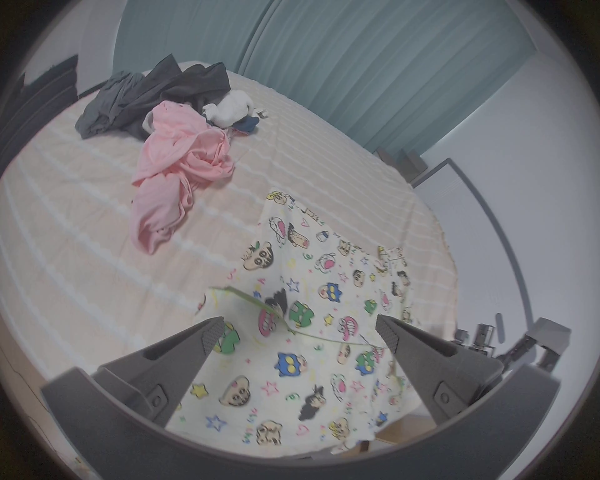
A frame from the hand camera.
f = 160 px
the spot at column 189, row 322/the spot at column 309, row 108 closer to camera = the spot at column 189, row 322
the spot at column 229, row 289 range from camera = 8.7 in
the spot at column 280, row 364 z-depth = 8.1 in
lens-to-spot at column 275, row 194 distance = 13.4 in
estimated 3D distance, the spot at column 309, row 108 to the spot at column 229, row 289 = 56.7 in
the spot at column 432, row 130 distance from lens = 41.0 in
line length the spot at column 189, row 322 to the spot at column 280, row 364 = 5.7 in
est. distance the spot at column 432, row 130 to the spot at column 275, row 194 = 67.9 in
